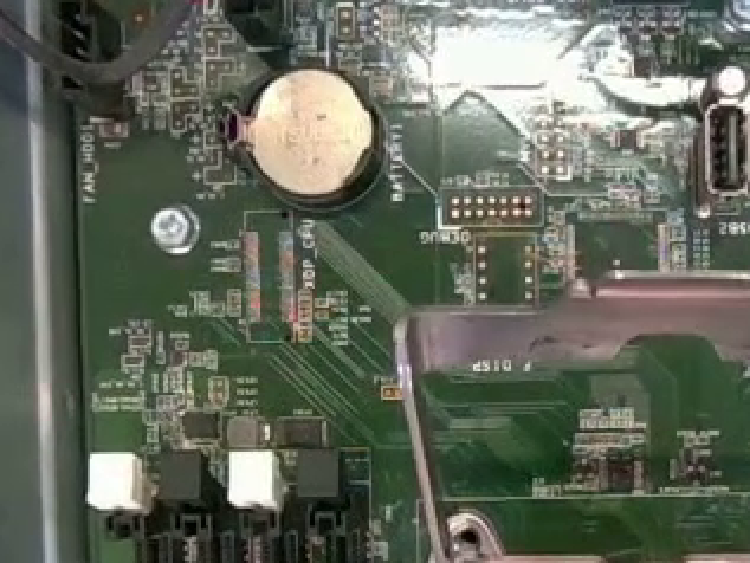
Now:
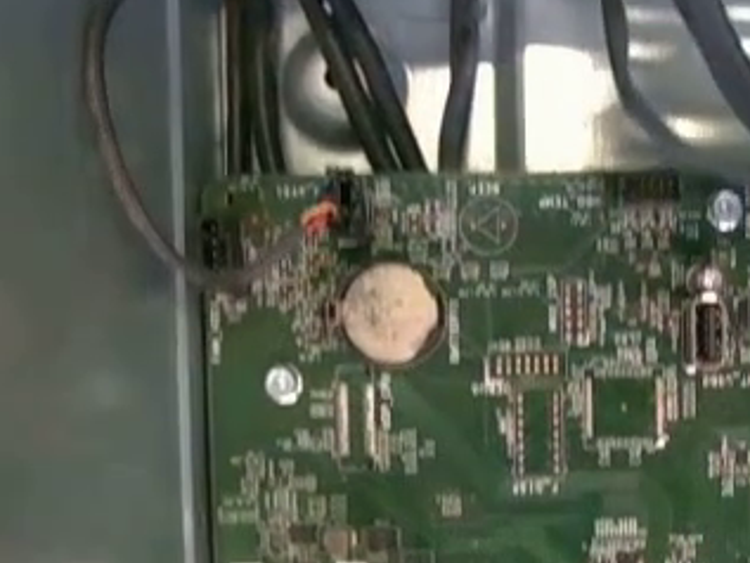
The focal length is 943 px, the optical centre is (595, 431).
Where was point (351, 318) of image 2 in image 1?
[259, 138]
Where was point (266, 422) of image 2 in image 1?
[153, 280]
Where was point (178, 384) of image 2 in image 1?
[32, 222]
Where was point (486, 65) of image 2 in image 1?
out of view
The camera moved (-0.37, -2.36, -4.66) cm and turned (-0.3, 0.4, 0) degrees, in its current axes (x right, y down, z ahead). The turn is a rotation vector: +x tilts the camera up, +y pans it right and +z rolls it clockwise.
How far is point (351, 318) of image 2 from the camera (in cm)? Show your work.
Match in image 1: (259, 138)
Lens distortion: small
Without the rotation = (259, 138) rotated by (0.3, -0.4, 0) degrees = (251, 132)
Parallax in y = 132 - 318 = -186 px
Pixels from centre = 132 - 431 = -299 px
Depth = (focal length · move down - pixels from centre · move ahead) / parallax = (943 · (-2.36) - (-299) · (-4.66)) / (-186) = (-2225.48 - 1393.34) / (-186) = -3618.82 / (-186) = 19.5 cm
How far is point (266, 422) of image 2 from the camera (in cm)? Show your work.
Match in image 1: (153, 280)
Lens distortion: small
Without the rotation = (153, 280) rotated by (0.3, -0.4, 0) degrees = (145, 274)
Parallax in y = 274 - 422 = -148 px
Pixels from centre = 274 - 431 = -157 px
Depth = (focal length · move down - pixels from centre · move ahead) / parallax = (943 · (-2.36) - (-157) · (-4.66)) / (-148) = (-2225.48 - 731.62) / (-148) = -2957.1 / (-148) = 20.0 cm
